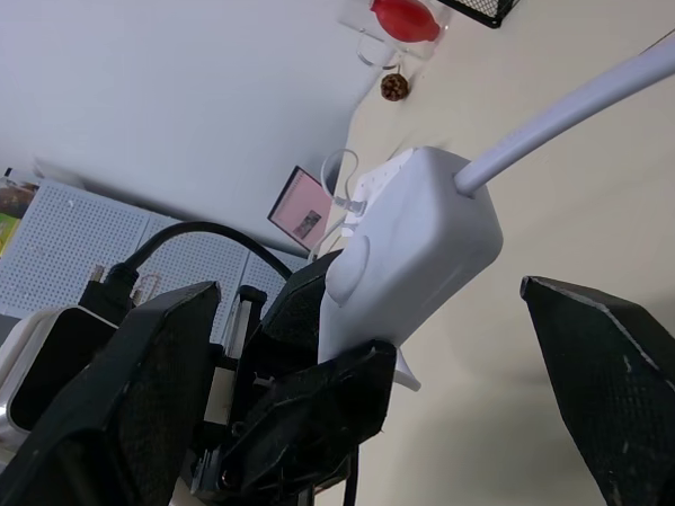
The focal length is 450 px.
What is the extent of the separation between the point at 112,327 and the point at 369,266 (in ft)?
0.332

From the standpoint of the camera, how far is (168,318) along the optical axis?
73 mm

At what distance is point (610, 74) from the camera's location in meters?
0.066

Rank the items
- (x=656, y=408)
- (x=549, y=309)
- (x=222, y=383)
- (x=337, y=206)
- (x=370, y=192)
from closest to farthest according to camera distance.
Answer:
(x=656, y=408) < (x=549, y=309) < (x=222, y=383) < (x=370, y=192) < (x=337, y=206)

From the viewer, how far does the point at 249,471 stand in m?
0.112

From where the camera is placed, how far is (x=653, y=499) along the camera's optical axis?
0.063 meters

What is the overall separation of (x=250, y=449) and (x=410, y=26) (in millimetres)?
592

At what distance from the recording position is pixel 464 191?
7.7cm

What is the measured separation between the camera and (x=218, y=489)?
0.117 meters

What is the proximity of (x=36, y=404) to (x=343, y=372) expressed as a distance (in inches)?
3.57

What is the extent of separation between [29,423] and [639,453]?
13.7cm

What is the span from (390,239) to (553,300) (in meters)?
0.034

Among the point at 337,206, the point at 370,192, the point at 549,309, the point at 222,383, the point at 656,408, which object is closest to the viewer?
the point at 656,408

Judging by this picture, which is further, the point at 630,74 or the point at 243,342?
the point at 243,342

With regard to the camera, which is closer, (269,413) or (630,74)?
(630,74)

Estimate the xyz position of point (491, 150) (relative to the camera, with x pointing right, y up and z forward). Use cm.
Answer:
(2.5, 1.7, 7.4)

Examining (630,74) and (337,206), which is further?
(337,206)

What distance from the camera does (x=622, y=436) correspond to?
69mm

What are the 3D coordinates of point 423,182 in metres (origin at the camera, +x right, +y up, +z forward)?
(0.015, 0.013, 0.079)

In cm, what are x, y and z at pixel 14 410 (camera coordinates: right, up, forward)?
(-8.6, -4.2, 11.4)

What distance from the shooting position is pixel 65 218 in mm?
1143

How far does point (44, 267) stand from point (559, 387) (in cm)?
128.4

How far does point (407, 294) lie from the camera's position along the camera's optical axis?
0.082 m
